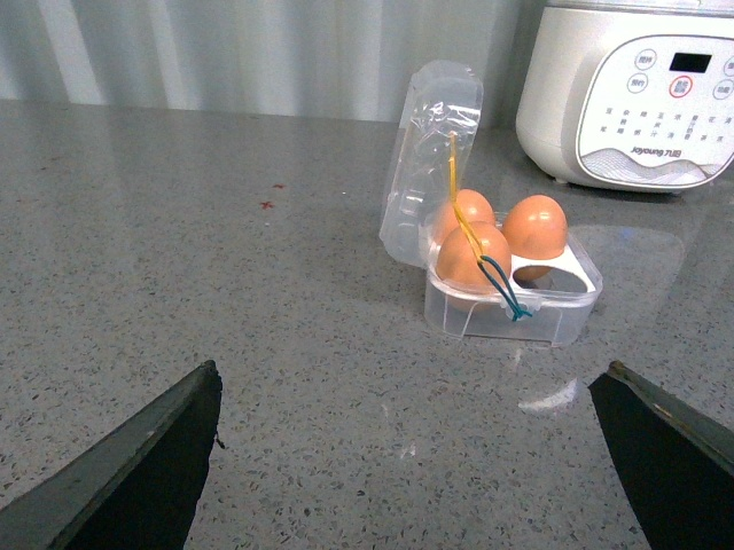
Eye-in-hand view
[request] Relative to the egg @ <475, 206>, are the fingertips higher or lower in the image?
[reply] In the image, the fingertips appear lower than the egg @ <475, 206>.
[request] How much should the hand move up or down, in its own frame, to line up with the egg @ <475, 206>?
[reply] You'd move 3.3 cm down.
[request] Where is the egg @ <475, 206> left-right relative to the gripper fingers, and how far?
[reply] From here, 5.9 cm right.
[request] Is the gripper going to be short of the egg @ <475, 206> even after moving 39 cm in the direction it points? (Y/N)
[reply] N
